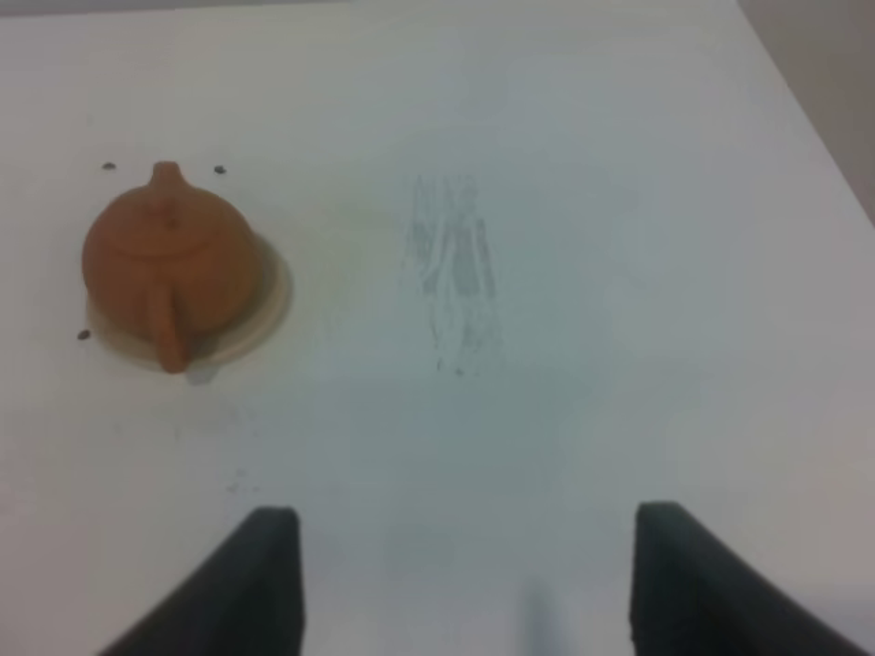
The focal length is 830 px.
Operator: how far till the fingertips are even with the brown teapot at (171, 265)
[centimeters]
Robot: 29.7 cm
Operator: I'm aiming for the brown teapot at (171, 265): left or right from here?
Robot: left
